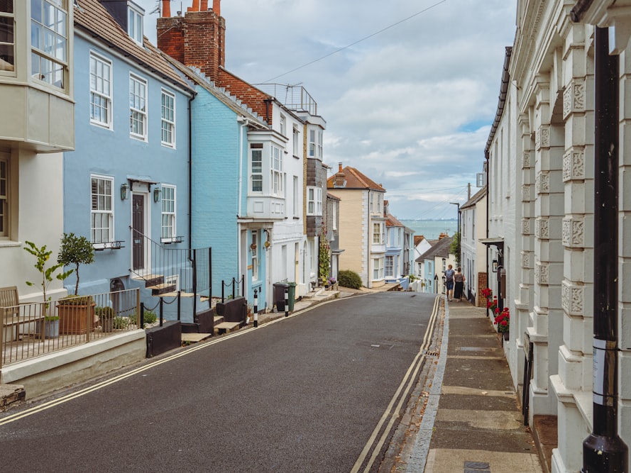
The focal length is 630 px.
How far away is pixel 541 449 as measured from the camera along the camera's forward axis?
716cm

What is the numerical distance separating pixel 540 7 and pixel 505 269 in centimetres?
934

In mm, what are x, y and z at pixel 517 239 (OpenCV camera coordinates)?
(3573, 51, 11182)

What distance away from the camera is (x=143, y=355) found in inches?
527

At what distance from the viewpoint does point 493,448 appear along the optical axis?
25.4 feet

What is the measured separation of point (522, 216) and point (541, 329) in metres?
2.68

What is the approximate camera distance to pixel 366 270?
54055 millimetres

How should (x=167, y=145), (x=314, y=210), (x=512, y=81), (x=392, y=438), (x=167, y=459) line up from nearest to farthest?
(x=167, y=459), (x=392, y=438), (x=512, y=81), (x=167, y=145), (x=314, y=210)

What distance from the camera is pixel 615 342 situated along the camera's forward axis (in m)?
4.11

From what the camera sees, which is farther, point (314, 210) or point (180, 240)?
point (314, 210)

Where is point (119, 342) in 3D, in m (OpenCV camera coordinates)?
(-3.83, 2.07, 12.39)

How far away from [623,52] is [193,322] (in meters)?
14.2

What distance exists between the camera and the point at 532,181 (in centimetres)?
984

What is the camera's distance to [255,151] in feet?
80.6

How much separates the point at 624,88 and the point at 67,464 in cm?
649

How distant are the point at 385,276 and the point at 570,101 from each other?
54653 mm

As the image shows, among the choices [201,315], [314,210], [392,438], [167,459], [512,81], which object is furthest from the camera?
[314,210]

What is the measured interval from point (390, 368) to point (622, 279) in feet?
30.0

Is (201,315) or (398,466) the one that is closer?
(398,466)

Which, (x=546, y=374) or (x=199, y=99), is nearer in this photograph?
(x=546, y=374)

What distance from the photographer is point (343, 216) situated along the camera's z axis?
177ft

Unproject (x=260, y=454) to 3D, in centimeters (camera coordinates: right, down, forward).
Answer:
(-65, 255, 740)

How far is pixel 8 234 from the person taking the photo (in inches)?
499
